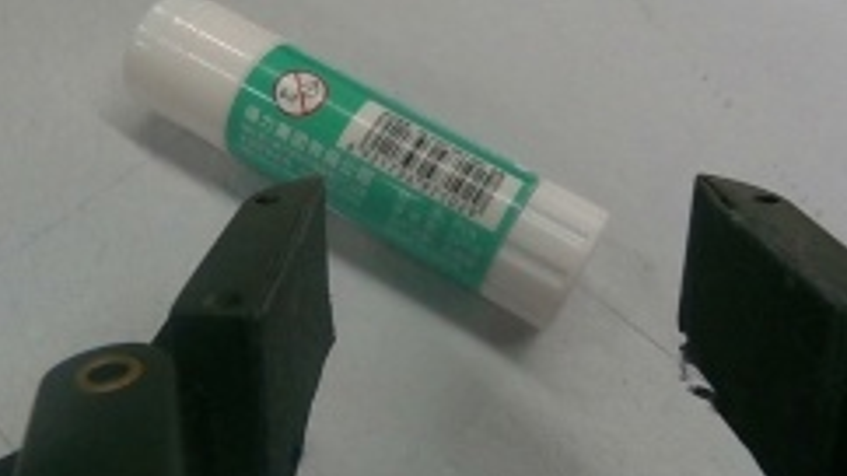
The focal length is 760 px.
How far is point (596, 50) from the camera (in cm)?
19.7
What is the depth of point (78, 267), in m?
0.143
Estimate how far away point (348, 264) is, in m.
0.151
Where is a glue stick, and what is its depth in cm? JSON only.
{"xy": [495, 225], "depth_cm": 13.3}
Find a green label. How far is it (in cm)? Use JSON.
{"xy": [421, 183], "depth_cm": 13.6}
